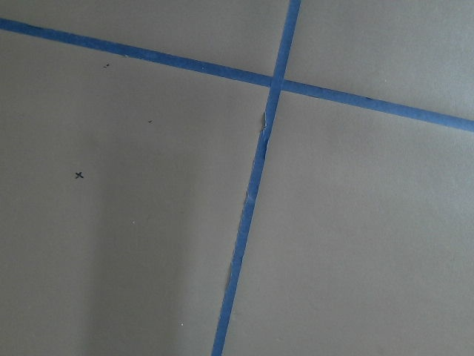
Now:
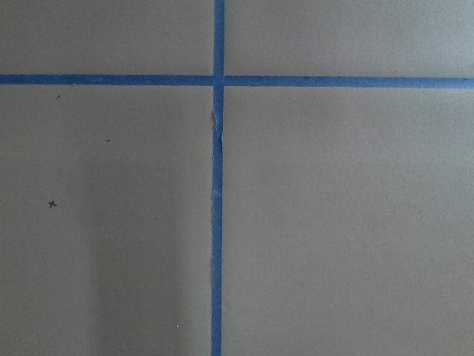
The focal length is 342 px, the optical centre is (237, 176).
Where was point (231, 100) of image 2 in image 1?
[285, 106]
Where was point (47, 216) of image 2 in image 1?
[71, 187]
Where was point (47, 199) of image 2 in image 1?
[74, 168]
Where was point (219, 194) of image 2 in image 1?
[252, 201]
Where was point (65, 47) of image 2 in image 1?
[125, 14]
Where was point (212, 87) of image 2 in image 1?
[268, 89]
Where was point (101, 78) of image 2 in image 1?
[155, 56]
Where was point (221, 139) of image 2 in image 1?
[266, 145]
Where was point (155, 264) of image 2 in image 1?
[172, 258]
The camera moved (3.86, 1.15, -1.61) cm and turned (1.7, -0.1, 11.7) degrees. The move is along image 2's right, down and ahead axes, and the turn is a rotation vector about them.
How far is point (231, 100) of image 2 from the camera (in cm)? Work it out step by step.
Match in image 1: (285, 106)
Lens distortion: small
Corrected for the turn = (285, 106) rotated by (-1.7, 0.1, -11.7) degrees = (271, 108)
Parallax in x = 271 − 231 = 40 px
Pixels from centre = 271 − 237 = 34 px
Depth = (focal length × move right − pixels from centre × move ahead) / parallax = (342 × 3.86 − 34 × (-1.61)) / 40 = (1320.12 − (-54.74)) / 40 = 1374.86 / 40 = 34.4 cm
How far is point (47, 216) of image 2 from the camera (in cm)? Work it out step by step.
Match in image 1: (71, 187)
Lens distortion: small
Corrected for the turn = (71, 187) rotated by (-1.7, 0.1, -11.7) degrees = (78, 231)
Parallax in x = 78 − 47 = 31 px
Pixels from centre = 78 − 237 = -159 px
Depth = (focal length × move right − pixels from centre × move ahead) / parallax = (342 × 3.86 − (-159) × (-1.61)) / 31 = (1320.12 − 255.99) / 31 = 1064.13 / 31 = 34.3 cm
